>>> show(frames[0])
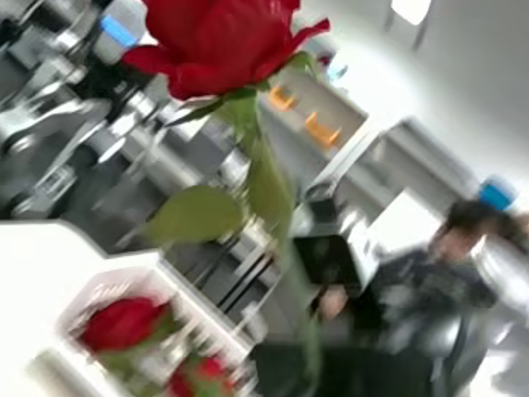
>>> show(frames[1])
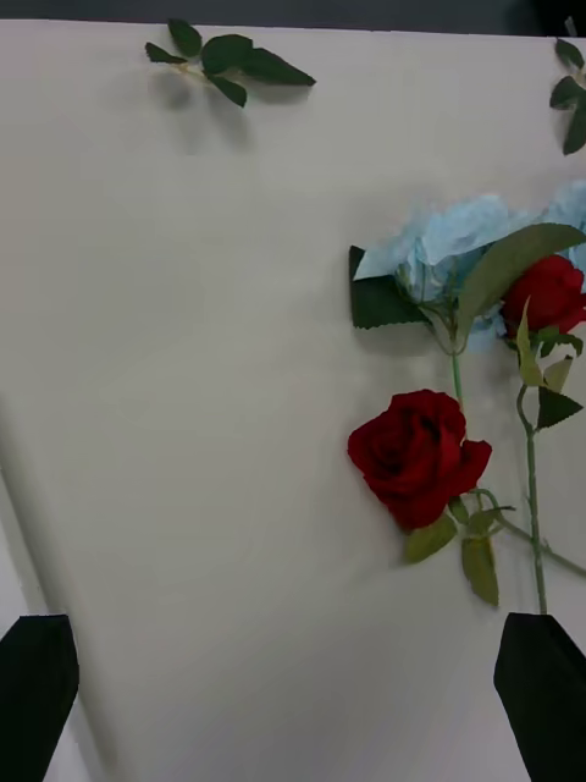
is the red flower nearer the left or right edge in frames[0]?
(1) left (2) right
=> 1
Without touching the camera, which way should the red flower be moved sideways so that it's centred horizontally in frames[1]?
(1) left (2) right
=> 1
